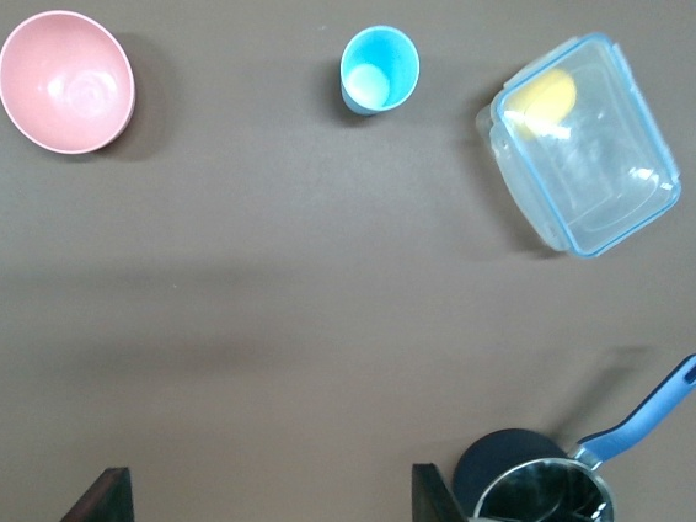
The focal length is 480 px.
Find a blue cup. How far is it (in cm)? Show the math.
Pixel: (380, 62)
Edge pixels: (379, 26), (379, 112)
Apparent size = 112 − 26 = 86 px
True size ≈ 9.0 cm
Distance = focal length × true size ÷ apparent size = 480 × 9.0 ÷ 86 = 50.2 cm
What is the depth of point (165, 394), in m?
0.594
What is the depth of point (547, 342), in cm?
60.0
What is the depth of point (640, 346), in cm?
60.4
